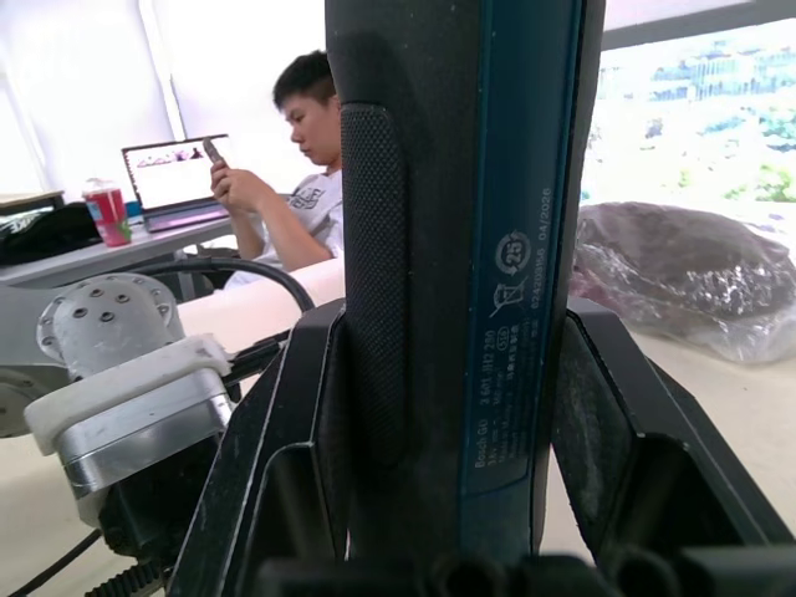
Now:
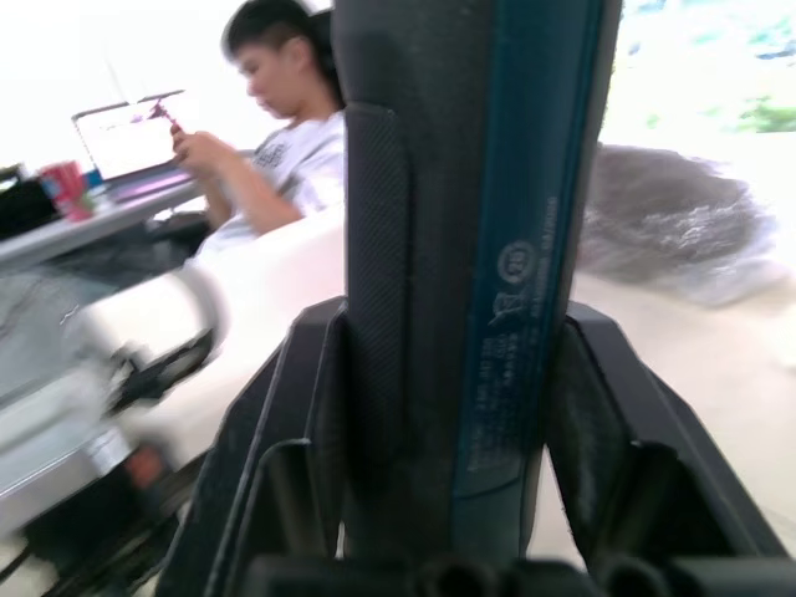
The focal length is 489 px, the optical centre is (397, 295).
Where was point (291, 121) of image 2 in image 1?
[328, 167]
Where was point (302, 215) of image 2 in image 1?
[333, 256]
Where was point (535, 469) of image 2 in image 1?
on the gripper
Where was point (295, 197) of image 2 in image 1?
[327, 238]
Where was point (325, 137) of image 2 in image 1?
hidden
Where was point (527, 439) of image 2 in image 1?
on the gripper
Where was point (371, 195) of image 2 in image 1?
on the gripper
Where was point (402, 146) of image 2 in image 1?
on the gripper
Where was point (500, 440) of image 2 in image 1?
on the gripper
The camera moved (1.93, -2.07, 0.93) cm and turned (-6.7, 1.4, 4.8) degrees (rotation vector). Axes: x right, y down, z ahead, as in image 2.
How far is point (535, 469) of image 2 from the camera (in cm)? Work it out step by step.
Match in image 1: it moves with the camera, so can't triangulate
Depth ~ 8.3 cm
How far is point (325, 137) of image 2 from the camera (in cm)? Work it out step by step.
Match in image 1: hidden, so can't triangulate
Depth ~ 92.3 cm
